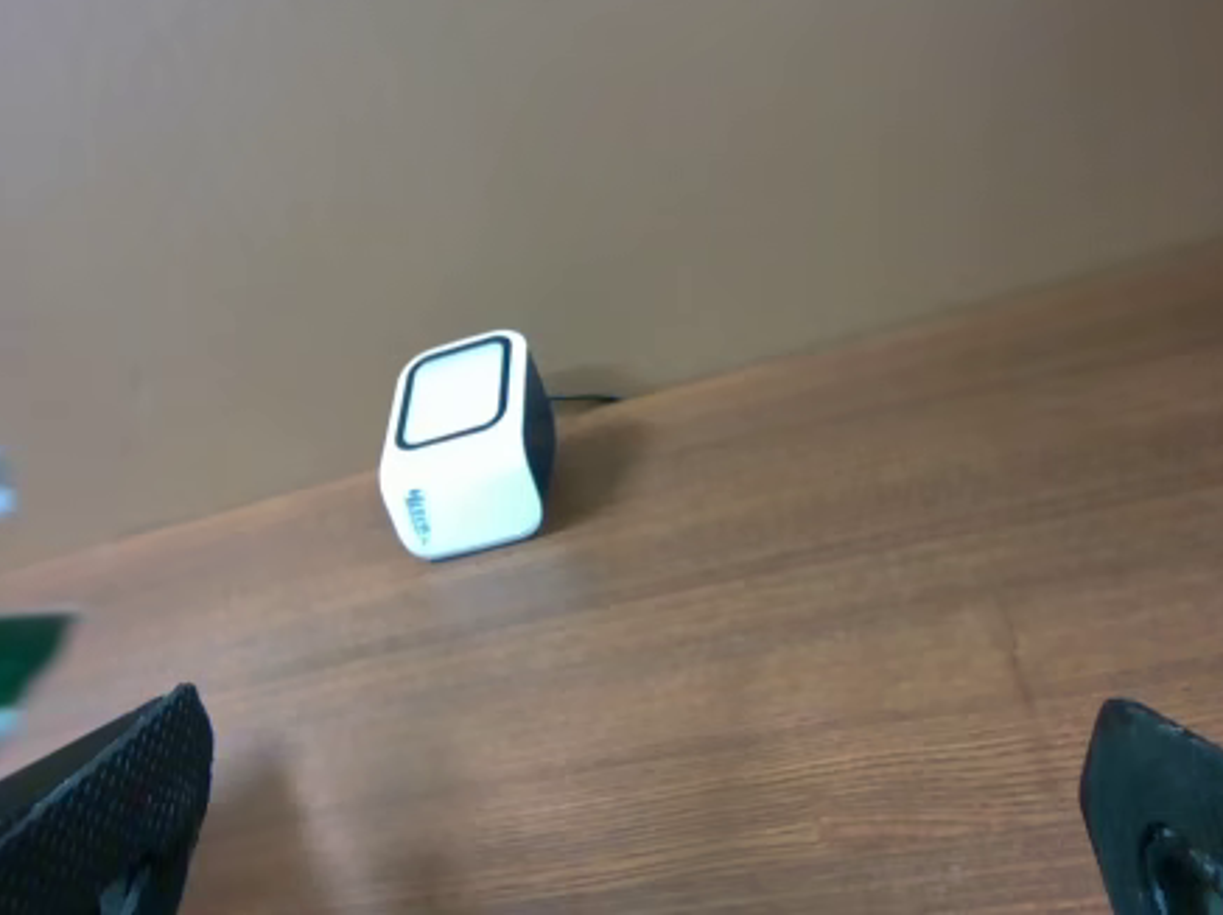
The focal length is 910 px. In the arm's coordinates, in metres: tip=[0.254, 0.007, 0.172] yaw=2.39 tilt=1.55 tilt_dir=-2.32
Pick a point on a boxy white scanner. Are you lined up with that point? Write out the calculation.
Boxy white scanner: at (471, 426)
Spot straight below the gripper: below the picture
Offset right in the picture ≈ -0.145 m
Offset up in the picture ≈ 0.391 m
Picture right, in the arm's axes = (cos(yaw), sin(yaw)) = (cos(2.39), sin(2.39)) = (-0.731, 0.683)
Picture up, in the arm's axes = (-sin(yaw), cos(yaw)) = (-0.683, -0.731)
Move = offset right × picture right + offset up × picture up = -0.145 × (-0.731, 0.683) + 0.391 × (-0.683, -0.731) = (-0.161, -0.385) m
Target = tip + move = (0.254, 0.007) + (-0.161, -0.385) = (0.093, -0.378) m
Distance to move = √((-0.161)² + (-0.385)²) = 0.417 m
Lined up (within 0.02 m)? 0.417 ≥ 0.02, so no
